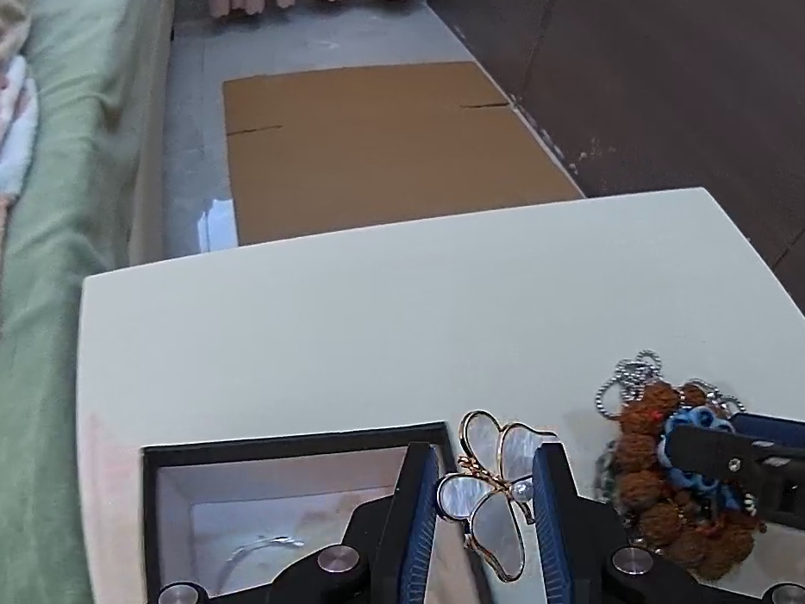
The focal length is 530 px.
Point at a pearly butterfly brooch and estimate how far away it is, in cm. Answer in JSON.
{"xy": [491, 499], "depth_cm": 12.4}
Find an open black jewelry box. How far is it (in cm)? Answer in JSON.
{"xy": [277, 501], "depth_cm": 19.4}
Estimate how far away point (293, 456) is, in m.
0.163
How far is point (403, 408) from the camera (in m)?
0.238
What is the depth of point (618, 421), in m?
0.258
